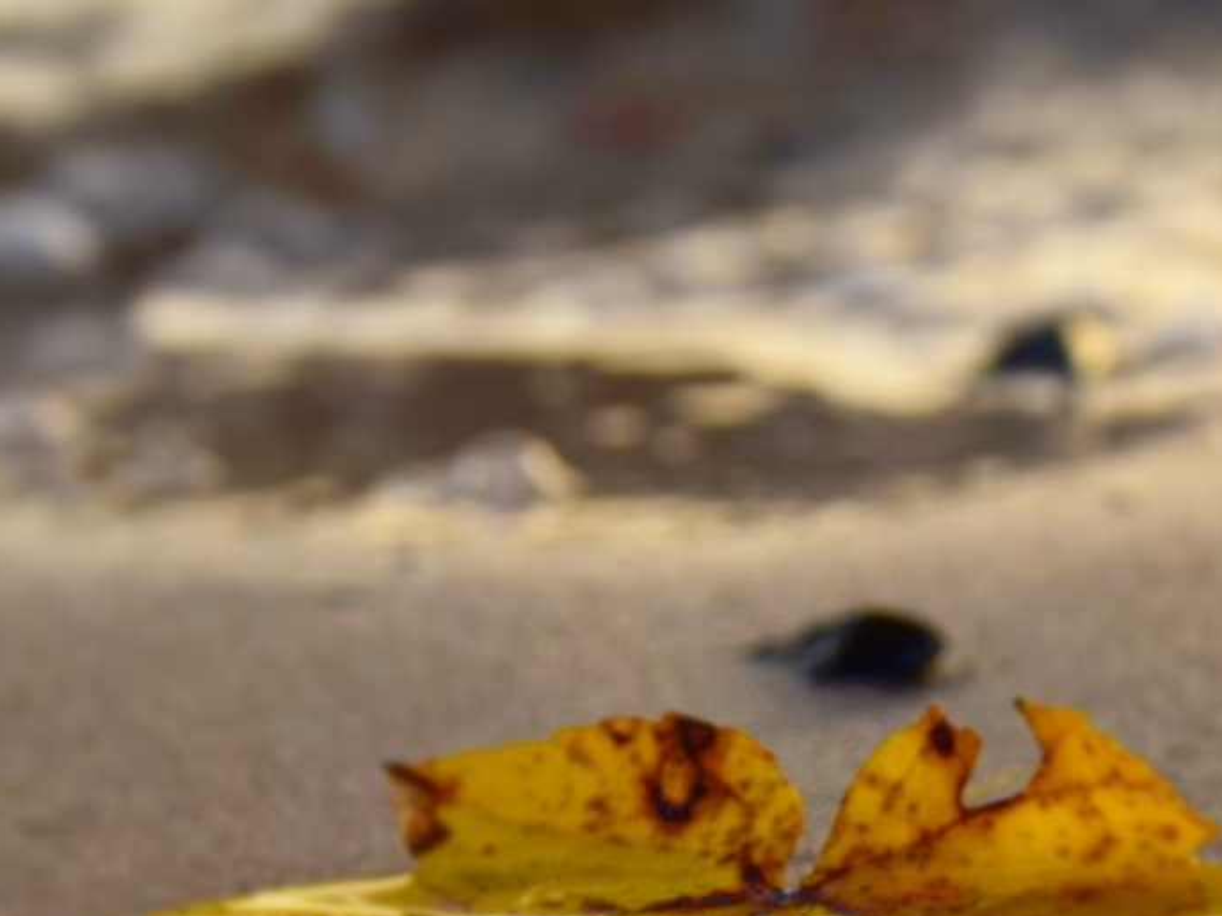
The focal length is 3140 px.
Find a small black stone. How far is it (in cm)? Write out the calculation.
Position in the image: (861, 650)
Opposite edges: (755, 651), (941, 646)
Size in pixels = √((941 - 755)² + (651 - 646)²) = 186 px
Actual size ≈ 1.7 cm
Distance = focal length × actual size / size in pixels = 3140 × 1.7 / 186 = 28.7 cm
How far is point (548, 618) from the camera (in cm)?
31.4
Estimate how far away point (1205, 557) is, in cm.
32.0
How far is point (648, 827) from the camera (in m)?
0.222
